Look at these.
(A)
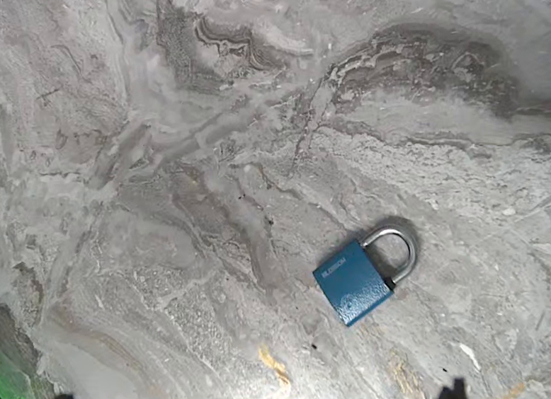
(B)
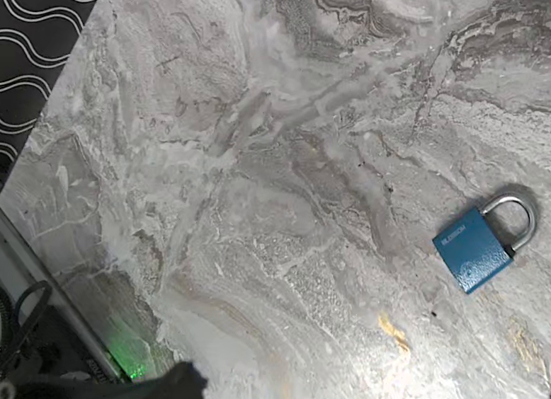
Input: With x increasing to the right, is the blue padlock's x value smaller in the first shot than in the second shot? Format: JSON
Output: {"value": "yes"}
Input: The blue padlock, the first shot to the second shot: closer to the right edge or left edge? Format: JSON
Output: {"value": "right edge"}
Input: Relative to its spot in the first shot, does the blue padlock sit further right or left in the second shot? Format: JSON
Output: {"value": "right"}
